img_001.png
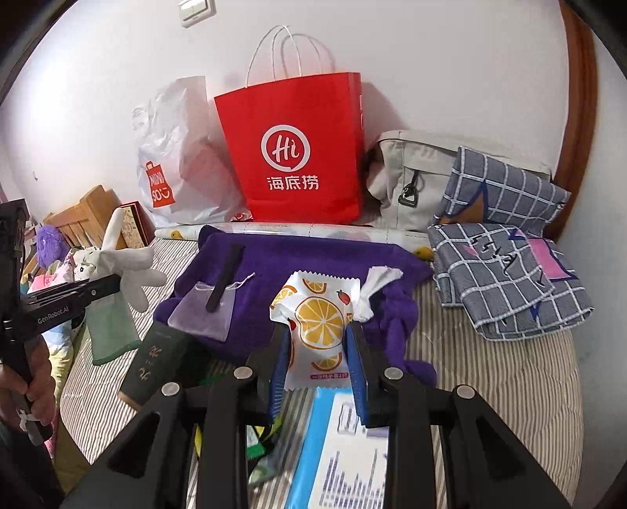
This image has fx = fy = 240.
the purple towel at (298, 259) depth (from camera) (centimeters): 38.5
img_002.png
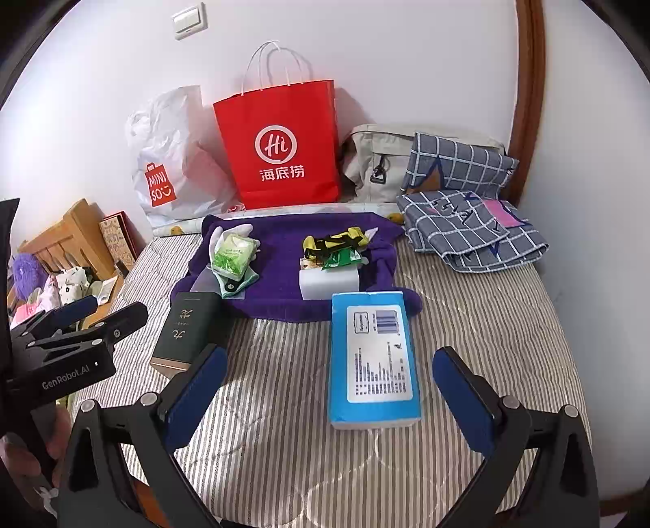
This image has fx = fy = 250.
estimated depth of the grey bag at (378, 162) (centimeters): 46.6
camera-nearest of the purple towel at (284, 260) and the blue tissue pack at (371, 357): blue tissue pack
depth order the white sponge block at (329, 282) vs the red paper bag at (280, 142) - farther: red paper bag
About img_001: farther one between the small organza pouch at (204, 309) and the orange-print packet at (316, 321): small organza pouch
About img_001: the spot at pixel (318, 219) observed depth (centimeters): 44.4
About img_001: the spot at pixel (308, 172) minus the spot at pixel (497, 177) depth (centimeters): 11.9
